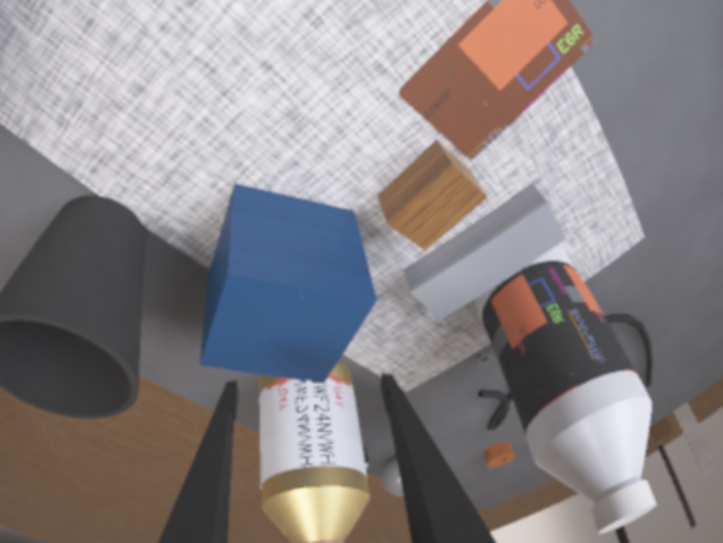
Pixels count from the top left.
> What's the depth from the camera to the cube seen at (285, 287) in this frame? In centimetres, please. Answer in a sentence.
The cube seen at (285, 287) sits about 18 cm away.
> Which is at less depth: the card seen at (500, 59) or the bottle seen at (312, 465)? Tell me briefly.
Should be the card.
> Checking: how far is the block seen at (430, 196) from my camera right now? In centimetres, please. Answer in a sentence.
That's 21 cm.
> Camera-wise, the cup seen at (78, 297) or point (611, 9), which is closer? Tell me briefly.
The cup seen at (78, 297), I think.
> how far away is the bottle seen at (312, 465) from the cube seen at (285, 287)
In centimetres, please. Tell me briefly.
Straight line: 13 cm.
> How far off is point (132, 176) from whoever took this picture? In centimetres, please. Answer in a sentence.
It's 20 cm away.
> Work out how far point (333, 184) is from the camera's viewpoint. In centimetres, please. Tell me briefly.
Roughly 22 cm.
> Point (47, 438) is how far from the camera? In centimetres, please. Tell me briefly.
185 cm, roughly.
